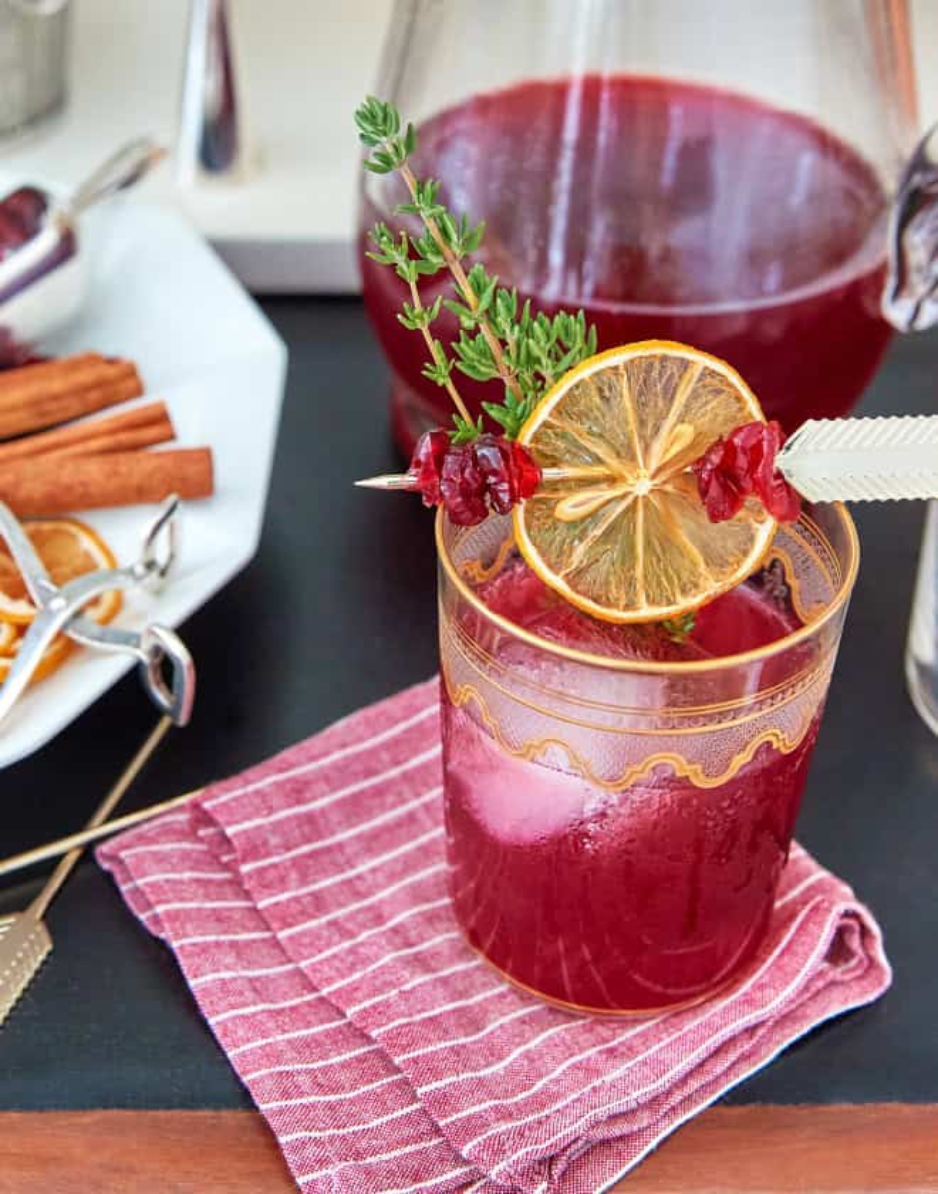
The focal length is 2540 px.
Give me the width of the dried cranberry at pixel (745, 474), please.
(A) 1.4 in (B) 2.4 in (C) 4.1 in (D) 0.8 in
(D) 0.8 in
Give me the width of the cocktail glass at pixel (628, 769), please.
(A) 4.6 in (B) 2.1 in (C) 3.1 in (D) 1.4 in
(C) 3.1 in
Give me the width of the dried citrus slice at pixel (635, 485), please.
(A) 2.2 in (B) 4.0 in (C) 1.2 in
(A) 2.2 in
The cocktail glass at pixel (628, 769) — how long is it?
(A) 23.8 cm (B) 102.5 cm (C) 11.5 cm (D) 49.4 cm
(C) 11.5 cm
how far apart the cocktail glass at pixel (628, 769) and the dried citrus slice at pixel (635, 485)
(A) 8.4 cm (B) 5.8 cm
(B) 5.8 cm
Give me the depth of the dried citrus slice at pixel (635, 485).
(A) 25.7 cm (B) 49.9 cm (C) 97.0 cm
(B) 49.9 cm
